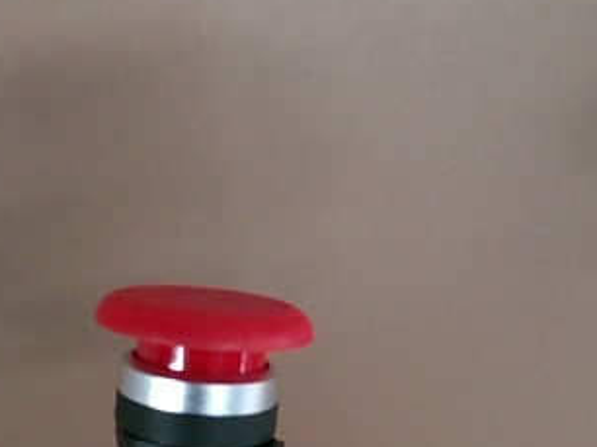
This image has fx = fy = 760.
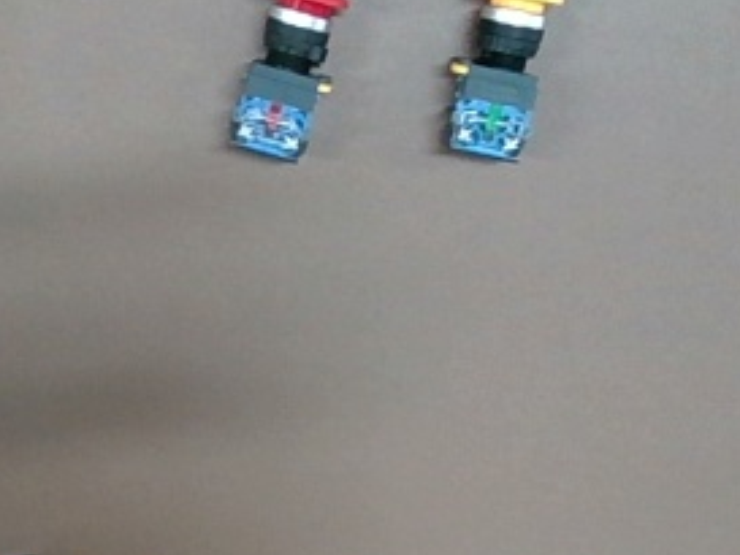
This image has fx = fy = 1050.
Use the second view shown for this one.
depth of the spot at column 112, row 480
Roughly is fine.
21 inches
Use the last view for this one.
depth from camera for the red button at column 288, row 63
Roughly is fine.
19 inches
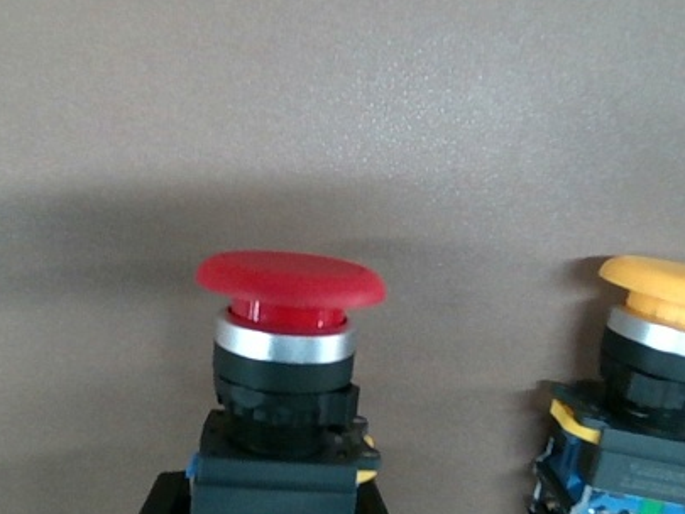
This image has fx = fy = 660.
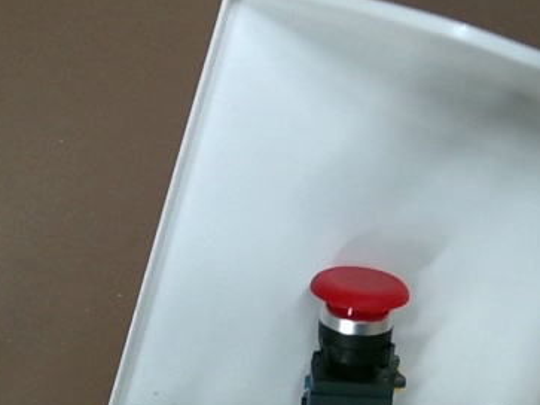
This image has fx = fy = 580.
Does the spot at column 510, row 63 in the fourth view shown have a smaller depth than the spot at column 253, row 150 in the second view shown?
yes
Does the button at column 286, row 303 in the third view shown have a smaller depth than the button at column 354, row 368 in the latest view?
yes
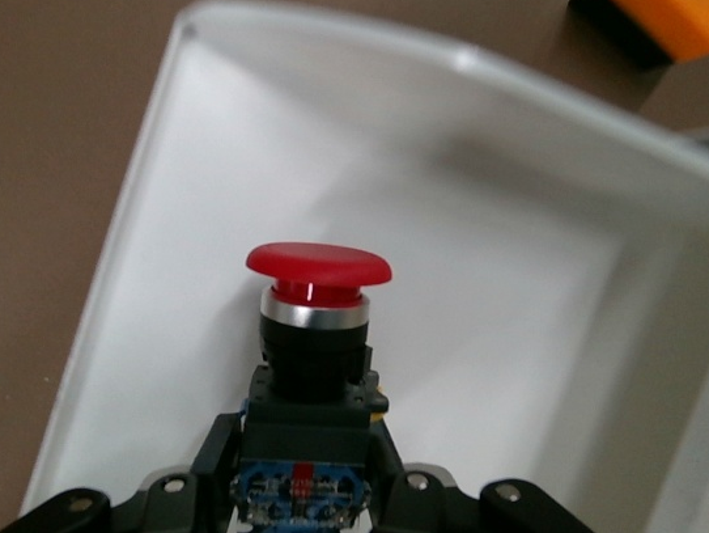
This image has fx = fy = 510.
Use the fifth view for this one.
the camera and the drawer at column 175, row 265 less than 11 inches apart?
yes
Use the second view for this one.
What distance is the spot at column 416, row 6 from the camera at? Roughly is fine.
20 inches
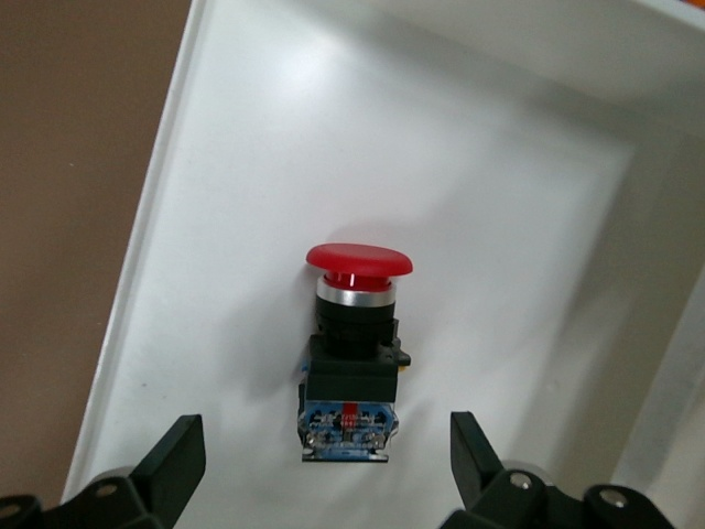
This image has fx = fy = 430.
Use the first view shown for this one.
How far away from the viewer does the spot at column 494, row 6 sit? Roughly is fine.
14 inches
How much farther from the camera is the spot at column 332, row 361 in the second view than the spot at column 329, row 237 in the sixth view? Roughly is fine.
14 inches
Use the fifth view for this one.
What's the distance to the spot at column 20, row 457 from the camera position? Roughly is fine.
12 inches
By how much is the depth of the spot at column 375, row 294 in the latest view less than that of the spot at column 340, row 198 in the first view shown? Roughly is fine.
9 inches
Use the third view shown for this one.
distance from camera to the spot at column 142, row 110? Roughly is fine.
6 inches
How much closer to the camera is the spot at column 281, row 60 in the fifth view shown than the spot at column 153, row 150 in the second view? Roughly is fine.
14 inches
